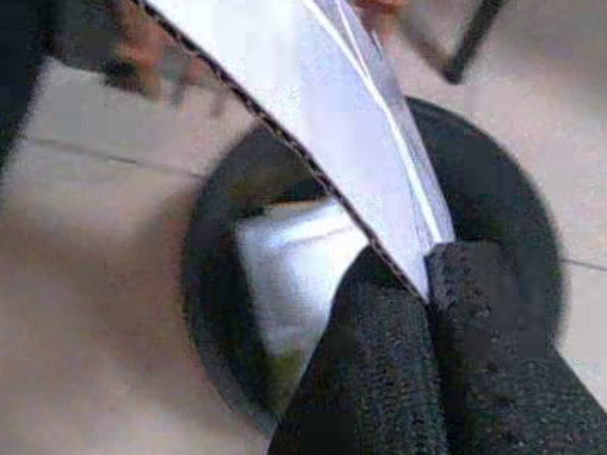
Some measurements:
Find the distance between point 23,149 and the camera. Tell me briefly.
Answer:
The distance from the camera to point 23,149 is 680mm.
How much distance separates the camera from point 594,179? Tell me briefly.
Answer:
In camera coordinates, point 594,179 has a depth of 720mm.
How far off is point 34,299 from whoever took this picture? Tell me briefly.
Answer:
In camera coordinates, point 34,299 has a depth of 645mm.
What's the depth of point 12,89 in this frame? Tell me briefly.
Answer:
Looking through the camera, point 12,89 is about 647mm away.
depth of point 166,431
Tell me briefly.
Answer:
In this image, the depth of point 166,431 is roughly 614mm.
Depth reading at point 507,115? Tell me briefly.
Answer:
The distance between the lens and point 507,115 is 723mm.
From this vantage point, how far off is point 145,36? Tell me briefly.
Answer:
The range from the camera to point 145,36 is 650mm.
